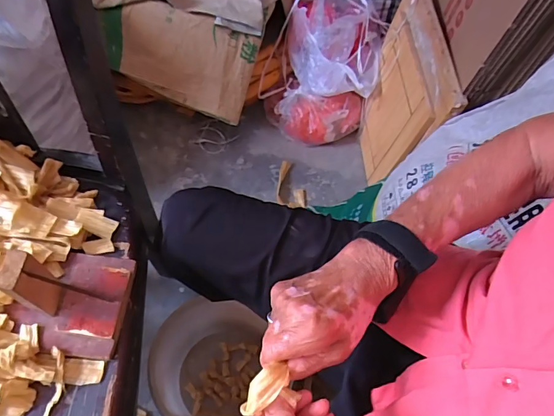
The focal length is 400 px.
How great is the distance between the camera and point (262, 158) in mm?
1076

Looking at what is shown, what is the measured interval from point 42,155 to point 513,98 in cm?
71.6

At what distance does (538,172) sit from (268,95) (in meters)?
0.82

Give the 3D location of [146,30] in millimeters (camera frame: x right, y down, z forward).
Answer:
(-295, -393, 930)

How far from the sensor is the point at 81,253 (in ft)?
1.57

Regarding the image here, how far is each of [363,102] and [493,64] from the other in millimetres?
381

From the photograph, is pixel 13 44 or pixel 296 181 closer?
pixel 13 44

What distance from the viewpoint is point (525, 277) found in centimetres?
30.6

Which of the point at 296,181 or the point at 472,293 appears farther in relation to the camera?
the point at 296,181

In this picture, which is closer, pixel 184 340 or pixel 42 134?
pixel 184 340

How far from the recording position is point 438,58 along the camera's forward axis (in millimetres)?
837

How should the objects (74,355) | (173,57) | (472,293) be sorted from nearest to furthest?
(472,293) < (74,355) < (173,57)

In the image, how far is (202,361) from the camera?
31.89 inches

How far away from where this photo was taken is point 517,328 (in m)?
0.28

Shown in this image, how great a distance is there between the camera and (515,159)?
1.216 feet

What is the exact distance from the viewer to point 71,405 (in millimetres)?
399

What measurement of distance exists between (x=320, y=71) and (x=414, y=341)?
785mm

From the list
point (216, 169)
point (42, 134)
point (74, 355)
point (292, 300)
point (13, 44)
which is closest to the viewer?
point (292, 300)

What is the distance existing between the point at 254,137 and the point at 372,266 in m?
0.81

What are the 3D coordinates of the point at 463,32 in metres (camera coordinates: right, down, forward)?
(0.348, -0.324, 0.802)

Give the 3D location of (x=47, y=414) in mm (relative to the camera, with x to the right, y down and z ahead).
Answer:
(-240, 216, 389)

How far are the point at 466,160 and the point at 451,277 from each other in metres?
0.11

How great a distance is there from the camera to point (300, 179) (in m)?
1.06
